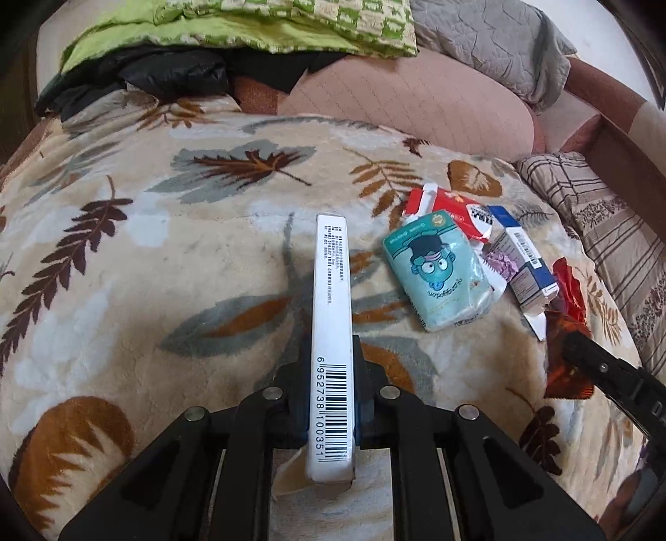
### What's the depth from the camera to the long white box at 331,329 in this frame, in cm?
8.4 cm

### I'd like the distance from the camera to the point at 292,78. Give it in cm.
33.4 cm

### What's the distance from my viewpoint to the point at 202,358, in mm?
111 mm

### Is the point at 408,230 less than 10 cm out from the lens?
no

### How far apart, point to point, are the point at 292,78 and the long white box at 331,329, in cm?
43.8 cm

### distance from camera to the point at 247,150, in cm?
24.4 cm

